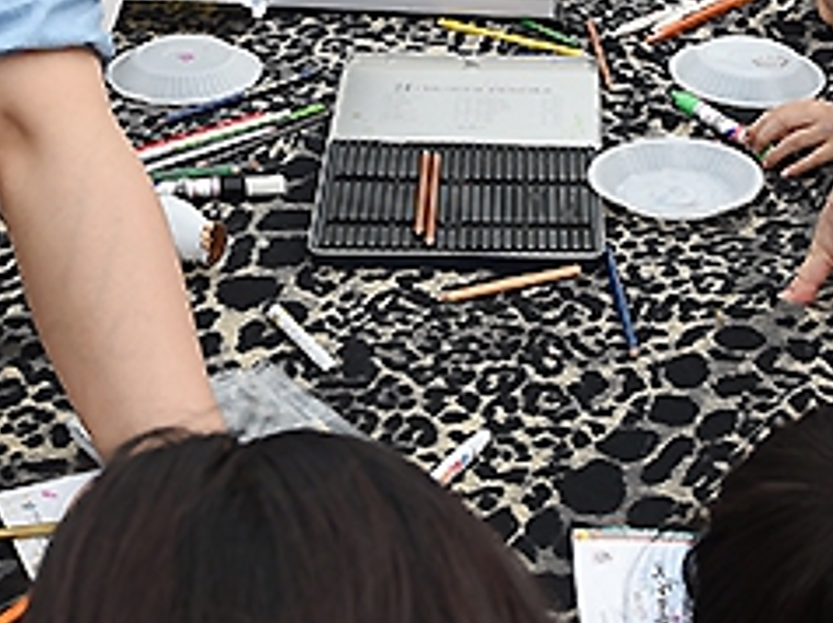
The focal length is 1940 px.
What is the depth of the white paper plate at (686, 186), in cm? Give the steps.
Endpoints: (587, 179), (765, 179)
True size ~ 17.3 cm
Apparent size = 765 - 587 = 178 px
Depth = focal length * true size / apparent size = 1940 * 17.3 / 178 = 188.6 cm
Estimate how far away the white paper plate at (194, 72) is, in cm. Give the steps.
Endpoints: (106, 73), (263, 73)
True size ~ 17.1 cm
Apparent size = 263 - 106 = 157 px
Depth = focal length * true size / apparent size = 1940 * 17.1 / 157 = 211.3 cm
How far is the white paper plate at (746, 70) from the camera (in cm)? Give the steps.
Endpoints: (668, 72), (823, 72)
True size ~ 16.8 cm
Apparent size = 823 - 668 = 155 px
Depth = focal length * true size / apparent size = 1940 * 16.8 / 155 = 210.3 cm
